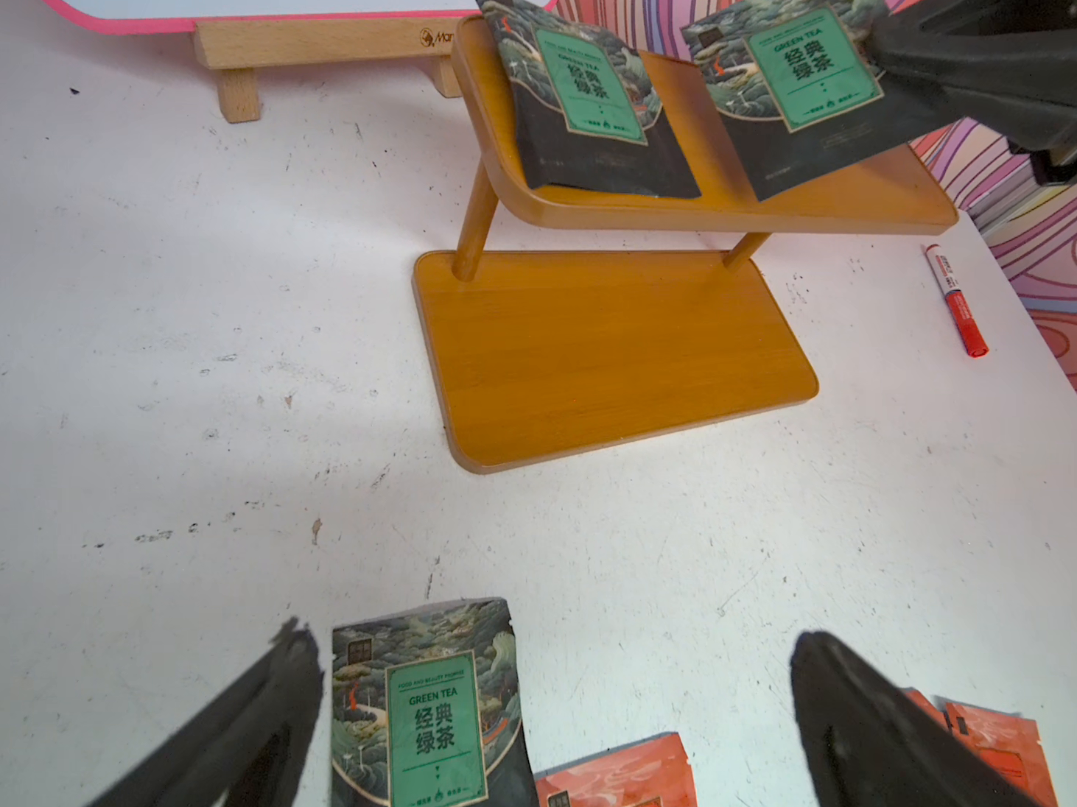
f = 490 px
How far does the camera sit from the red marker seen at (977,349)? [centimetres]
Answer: Maybe 51.6 cm.
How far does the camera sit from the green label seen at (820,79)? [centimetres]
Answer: Maybe 19.9 cm.
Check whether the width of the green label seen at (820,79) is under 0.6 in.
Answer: No
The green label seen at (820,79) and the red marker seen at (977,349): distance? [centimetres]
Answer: Roughly 46.8 cm in a straight line.
